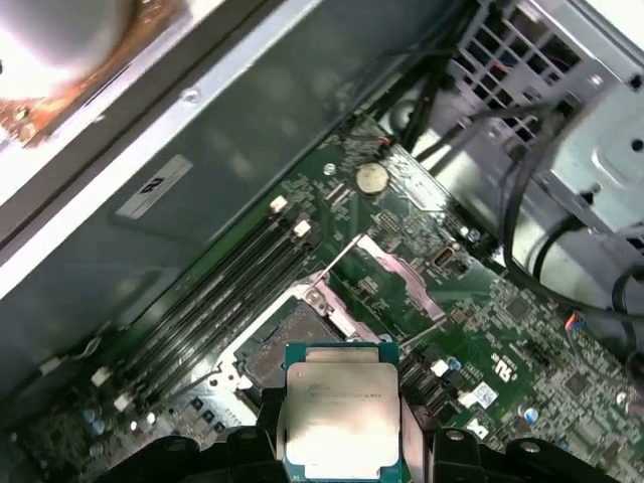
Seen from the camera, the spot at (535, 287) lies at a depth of 242 millimetres.
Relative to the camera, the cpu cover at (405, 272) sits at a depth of 252 millimetres.
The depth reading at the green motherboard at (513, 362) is 247 millimetres.
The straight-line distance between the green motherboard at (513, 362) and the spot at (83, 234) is 243 millimetres.
